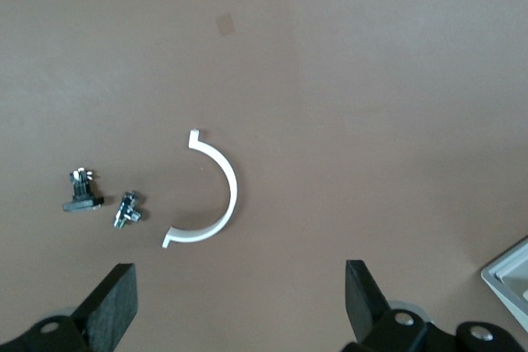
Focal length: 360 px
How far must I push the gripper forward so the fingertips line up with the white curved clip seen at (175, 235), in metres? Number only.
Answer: 0.39
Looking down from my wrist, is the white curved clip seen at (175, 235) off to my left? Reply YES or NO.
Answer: YES
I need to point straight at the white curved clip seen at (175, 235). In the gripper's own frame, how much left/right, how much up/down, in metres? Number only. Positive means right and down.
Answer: -0.13, 0.13
